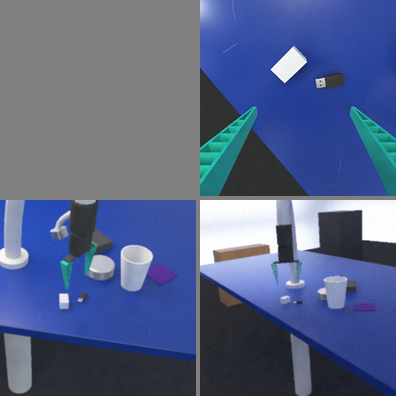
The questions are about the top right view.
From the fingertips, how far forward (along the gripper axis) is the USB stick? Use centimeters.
Approximately 7.2 centimeters.

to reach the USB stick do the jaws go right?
Yes.

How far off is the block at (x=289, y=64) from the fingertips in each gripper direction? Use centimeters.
Left 1.6 centimeters, up 2.4 centimeters and forward 6.0 centimeters.

